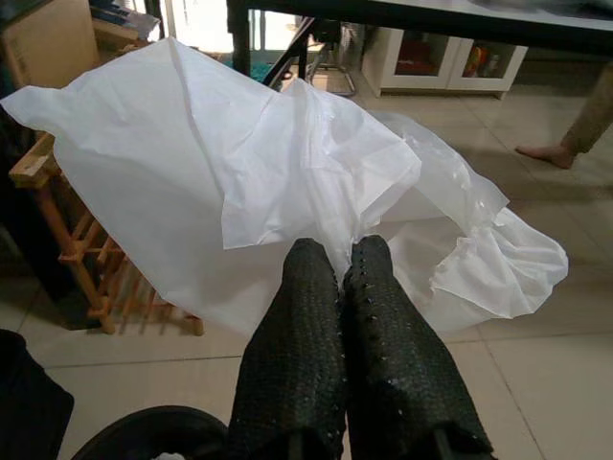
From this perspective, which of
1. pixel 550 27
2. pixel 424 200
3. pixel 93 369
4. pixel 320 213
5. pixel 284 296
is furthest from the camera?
pixel 93 369

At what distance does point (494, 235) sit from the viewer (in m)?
0.134

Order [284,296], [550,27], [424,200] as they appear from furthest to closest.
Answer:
1. [550,27]
2. [424,200]
3. [284,296]

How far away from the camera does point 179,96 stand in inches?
4.48

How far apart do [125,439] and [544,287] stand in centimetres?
56.7

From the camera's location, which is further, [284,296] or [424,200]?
[424,200]

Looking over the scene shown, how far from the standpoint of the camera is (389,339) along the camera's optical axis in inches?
2.40

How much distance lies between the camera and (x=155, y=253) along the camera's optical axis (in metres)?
0.124

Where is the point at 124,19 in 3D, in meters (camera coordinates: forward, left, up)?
(1.054, 0.499, 0.573)

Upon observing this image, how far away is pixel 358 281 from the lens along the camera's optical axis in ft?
0.245

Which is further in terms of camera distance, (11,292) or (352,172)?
(11,292)

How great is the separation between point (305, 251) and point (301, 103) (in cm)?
5.8

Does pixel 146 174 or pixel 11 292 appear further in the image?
pixel 11 292

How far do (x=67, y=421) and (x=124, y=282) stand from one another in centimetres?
30.7

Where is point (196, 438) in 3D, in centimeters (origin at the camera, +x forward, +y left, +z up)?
(53.8, 15.2, -29.3)

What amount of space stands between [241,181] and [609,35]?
0.555 metres

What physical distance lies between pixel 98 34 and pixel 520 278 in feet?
3.839

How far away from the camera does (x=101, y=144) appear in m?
0.111

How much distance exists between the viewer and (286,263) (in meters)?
0.082

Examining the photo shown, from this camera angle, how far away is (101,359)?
31.47 inches

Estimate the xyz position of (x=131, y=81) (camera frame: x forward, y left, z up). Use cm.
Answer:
(11.4, 5.1, 4.3)

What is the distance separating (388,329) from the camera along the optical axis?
0.205 ft

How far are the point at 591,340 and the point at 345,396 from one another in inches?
43.50
